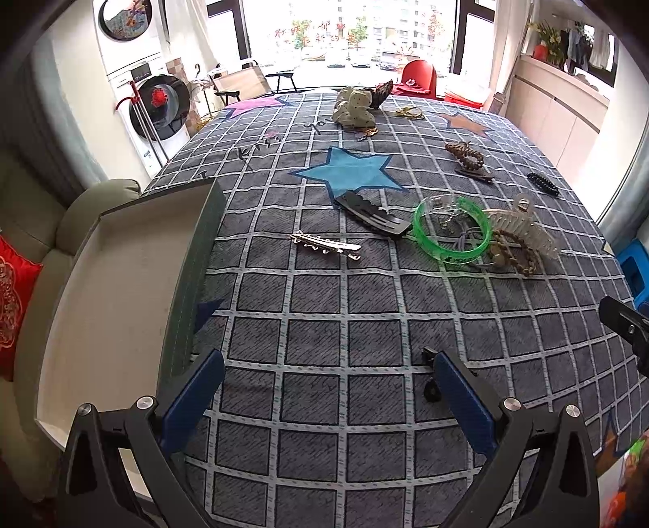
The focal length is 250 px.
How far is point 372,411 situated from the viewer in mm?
140

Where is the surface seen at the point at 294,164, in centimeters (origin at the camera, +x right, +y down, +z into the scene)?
(-4.1, -14.5, 29.5)

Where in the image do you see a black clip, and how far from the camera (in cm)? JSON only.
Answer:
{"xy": [371, 213], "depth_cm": 23.2}

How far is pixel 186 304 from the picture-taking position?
0.165m

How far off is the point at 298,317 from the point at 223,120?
0.504 m

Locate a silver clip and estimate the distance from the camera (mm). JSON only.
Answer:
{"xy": [324, 244], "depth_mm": 207}

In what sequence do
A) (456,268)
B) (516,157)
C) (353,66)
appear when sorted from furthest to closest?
1. (353,66)
2. (516,157)
3. (456,268)

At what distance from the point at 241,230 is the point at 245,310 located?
0.284 feet

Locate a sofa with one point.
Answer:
[24, 227]

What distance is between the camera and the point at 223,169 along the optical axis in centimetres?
30.3

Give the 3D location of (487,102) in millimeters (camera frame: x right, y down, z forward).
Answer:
(1265, -1377, 1303)

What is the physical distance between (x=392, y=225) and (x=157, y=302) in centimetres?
22.2

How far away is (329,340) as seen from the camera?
0.169 metres

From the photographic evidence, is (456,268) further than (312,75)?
No

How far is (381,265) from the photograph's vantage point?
7.94 inches

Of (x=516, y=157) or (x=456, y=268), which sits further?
(x=516, y=157)

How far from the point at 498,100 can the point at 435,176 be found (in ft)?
6.622

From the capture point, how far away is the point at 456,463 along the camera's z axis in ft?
0.371

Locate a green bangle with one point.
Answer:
(452, 231)

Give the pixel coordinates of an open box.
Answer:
(109, 293)

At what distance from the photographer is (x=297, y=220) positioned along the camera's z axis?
23.6cm

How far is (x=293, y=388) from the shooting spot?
151 millimetres
